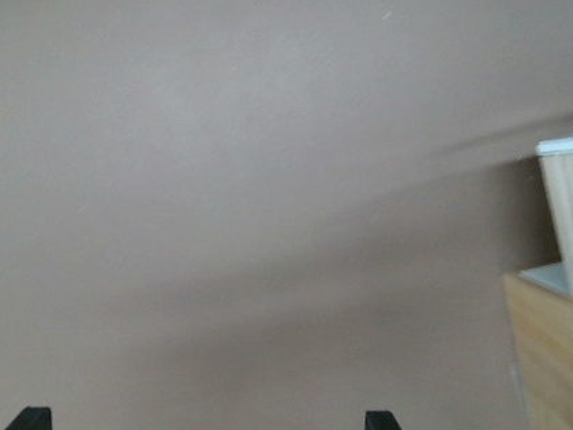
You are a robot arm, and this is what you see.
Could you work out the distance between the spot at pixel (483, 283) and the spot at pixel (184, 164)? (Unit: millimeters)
I'd say 347 mm.
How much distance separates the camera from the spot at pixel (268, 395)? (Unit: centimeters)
About 59.6 cm from the camera.
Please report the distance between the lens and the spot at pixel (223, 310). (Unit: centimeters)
Around 58.2 cm.
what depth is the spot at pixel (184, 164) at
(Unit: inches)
Roughly 22.1 in.
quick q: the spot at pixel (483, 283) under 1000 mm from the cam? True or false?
True
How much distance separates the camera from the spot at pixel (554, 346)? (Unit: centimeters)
Approximately 50.3 cm.
